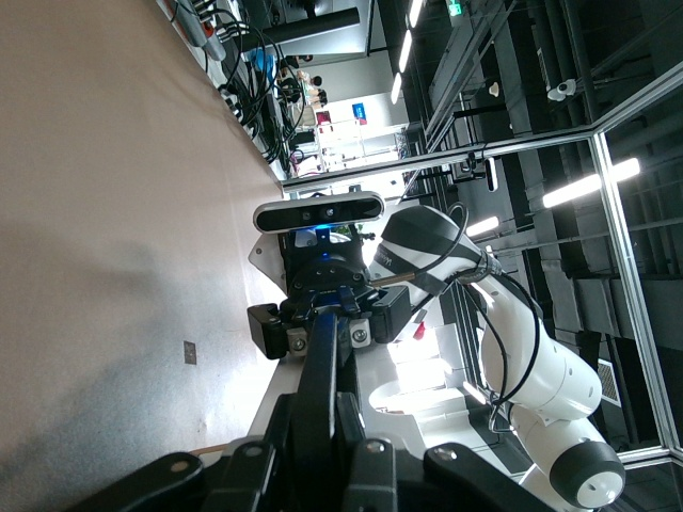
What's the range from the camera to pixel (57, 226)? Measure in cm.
26.7
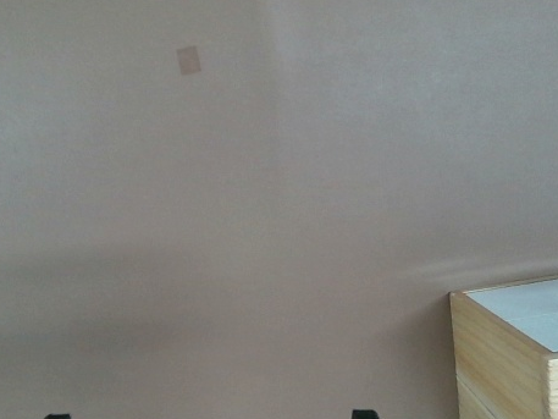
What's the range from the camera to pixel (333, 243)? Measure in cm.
59.0
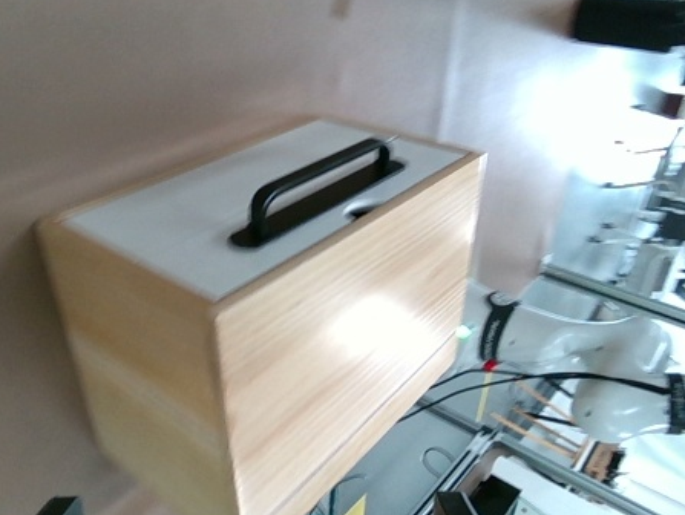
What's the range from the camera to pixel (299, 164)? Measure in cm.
53.6
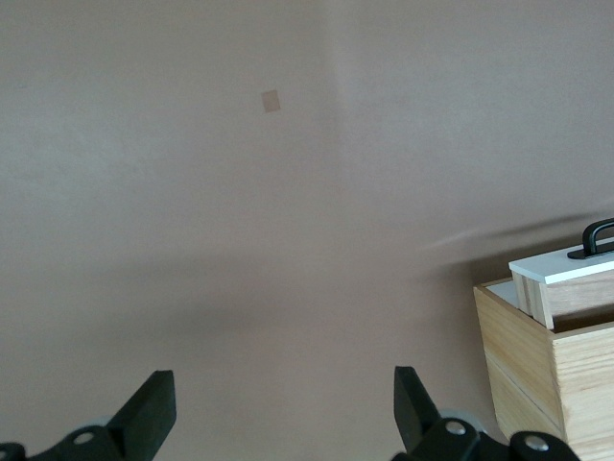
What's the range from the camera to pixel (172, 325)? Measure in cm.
60.6
